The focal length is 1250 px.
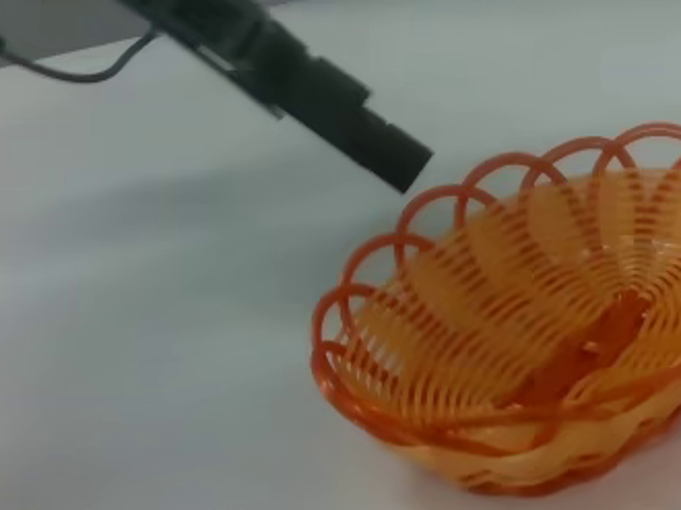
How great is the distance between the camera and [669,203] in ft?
1.302

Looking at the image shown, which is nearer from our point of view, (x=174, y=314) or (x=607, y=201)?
(x=607, y=201)

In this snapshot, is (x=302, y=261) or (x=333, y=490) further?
(x=302, y=261)

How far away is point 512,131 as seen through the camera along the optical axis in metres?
0.563

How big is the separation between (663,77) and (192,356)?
0.281 m

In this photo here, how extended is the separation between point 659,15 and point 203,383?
1.221ft

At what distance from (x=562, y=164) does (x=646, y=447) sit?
197mm

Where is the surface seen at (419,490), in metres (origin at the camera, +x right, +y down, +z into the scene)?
(0.022, 0.066, 0.347)

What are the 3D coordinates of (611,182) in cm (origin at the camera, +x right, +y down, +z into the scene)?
(8.9, -2.4, 40.6)

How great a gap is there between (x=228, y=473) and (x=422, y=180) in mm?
196

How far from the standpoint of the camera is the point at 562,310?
0.381m

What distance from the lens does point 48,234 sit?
0.550 m

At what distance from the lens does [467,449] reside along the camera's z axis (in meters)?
0.311

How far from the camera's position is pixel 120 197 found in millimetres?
574

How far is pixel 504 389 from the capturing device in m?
0.358

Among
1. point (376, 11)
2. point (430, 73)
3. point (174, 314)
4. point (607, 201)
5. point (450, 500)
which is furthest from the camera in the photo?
point (376, 11)

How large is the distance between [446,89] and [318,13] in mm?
186

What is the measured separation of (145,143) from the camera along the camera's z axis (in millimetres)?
629

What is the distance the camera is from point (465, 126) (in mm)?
578

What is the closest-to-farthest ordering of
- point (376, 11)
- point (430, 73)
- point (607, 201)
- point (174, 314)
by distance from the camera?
point (607, 201) → point (174, 314) → point (430, 73) → point (376, 11)

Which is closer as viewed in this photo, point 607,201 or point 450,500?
point 450,500

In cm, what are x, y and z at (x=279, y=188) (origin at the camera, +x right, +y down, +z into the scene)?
(-2.7, -2.9, 55.0)

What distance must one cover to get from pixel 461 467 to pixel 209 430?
4.03 inches
